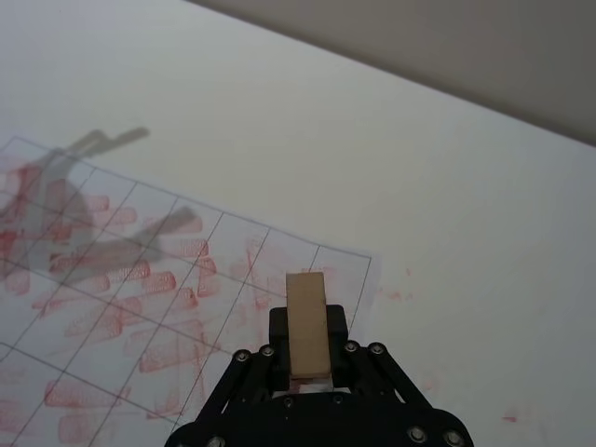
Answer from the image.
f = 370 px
Ranking the small tan wooden stamp @ (306, 321) and the point at (412, 425) by distance from the camera, which comes out farther? Use a full sentence. Between the small tan wooden stamp @ (306, 321) and the point at (412, 425), the more distant from the lens is the small tan wooden stamp @ (306, 321).
So how far away from us is the point at (320, 220) in this picture? In millimeters, please. Use a full sentence. Seen from the camera, the point at (320, 220) lies at a depth of 240 mm.
In this picture, how far from the camera is the point at (448, 88)? In millimeters, please. Use a full sentence. From where the picture was taken, the point at (448, 88) is about 304 mm away.
The point at (559, 329) or the point at (437, 88): which one is farther away from the camera? Use a full sentence. Comparing the point at (559, 329) with the point at (437, 88), the object at greater depth is the point at (437, 88).
Given the point at (148, 122) and the point at (494, 262), return the one closer to the camera. Use a full sentence. Of the two, the point at (148, 122) and the point at (494, 262), the one nearest the camera is the point at (494, 262).
